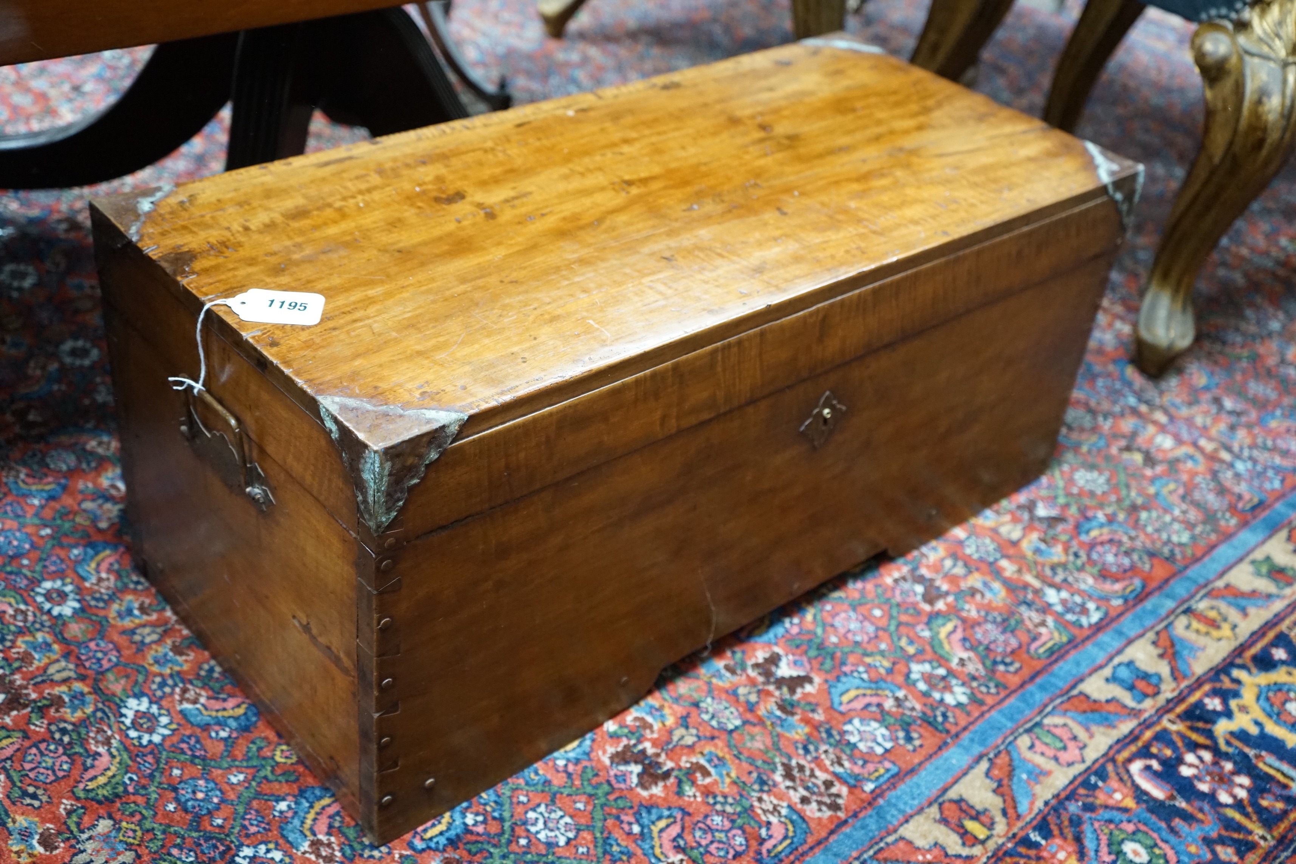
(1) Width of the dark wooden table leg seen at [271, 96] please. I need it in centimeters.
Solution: 8 cm
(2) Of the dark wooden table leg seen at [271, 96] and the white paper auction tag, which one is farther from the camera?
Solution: The dark wooden table leg
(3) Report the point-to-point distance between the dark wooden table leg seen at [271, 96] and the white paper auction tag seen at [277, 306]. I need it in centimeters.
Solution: 52 cm
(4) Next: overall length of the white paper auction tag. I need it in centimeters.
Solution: 7 cm
